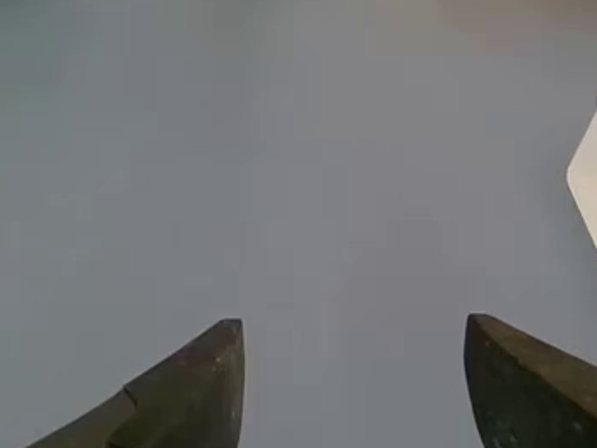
- pixel 387,228 depth estimate: 0.268m.
- sensor-to-pixel 17,82 distance: 0.300m.
- greater camera distance (pixel 200,277, pixel 587,93): Pixel 587,93.
- pixel 399,214 / pixel 17,82 distance: 0.215m.
- pixel 399,214 depth from viewpoint: 0.273m.
- pixel 64,176 depth value: 0.268m.
